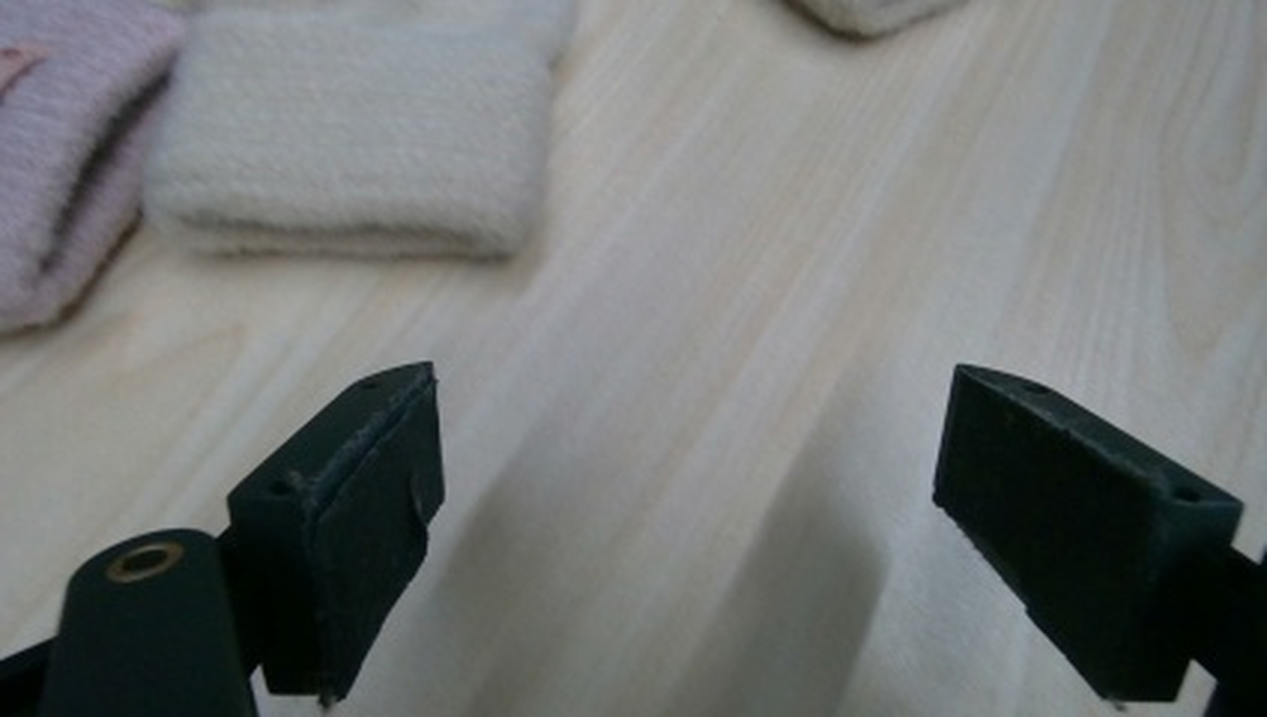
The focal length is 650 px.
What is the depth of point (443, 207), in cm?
12.6
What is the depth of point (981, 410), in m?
0.085
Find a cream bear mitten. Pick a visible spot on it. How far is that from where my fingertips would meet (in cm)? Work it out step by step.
Where the fingertips would meet: pixel (689, 401), depth ≈ 11.4 cm
Cream bear mitten: pixel (354, 141), depth ≈ 12.7 cm
Forward = object depth − fingertip depth = 12.7 − 11.4 = 1.3 cm
Right of the fingertips ≈ -6.5 cm
Down from the fingertips ≈ -5.0 cm
Straight-line distance = √(forward² + right² + down²) = √(1.3² + (-6.5)² + (-5.0)²) = 8.3 cm
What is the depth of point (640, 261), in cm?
13.7
